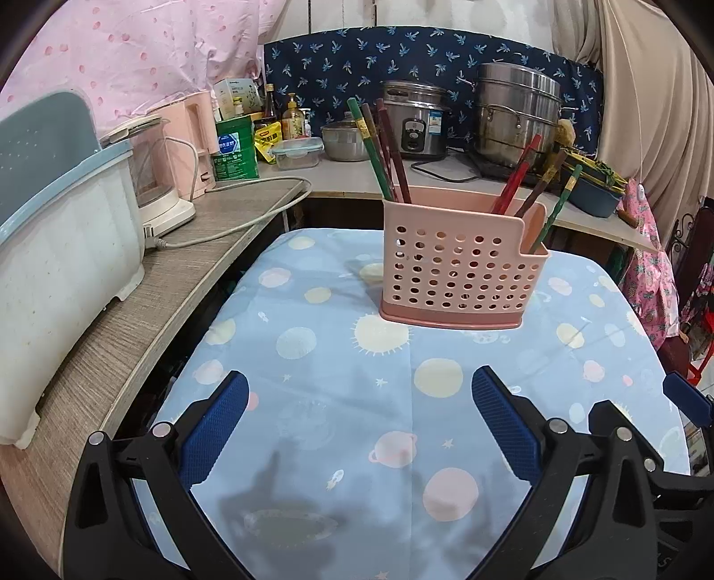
more remote of point <226, 109> and point <283, 275> ... Point <226, 109>
point <379, 163> depth (from camera) ... 224 mm
camera range to point <292, 100> ... 804 mm
